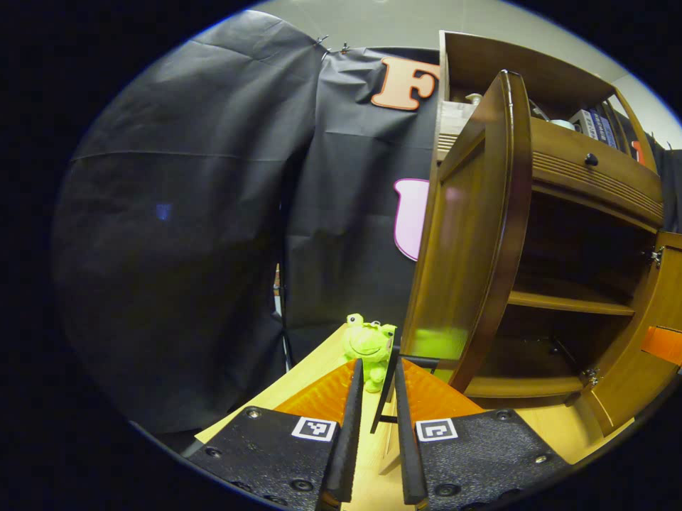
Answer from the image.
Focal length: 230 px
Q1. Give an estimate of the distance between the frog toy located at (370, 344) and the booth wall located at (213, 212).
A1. 47.0 centimetres

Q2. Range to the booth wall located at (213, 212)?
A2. 39.8 centimetres

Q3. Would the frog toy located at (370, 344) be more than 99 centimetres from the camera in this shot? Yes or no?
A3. no

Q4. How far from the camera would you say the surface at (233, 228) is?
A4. 44.9 centimetres

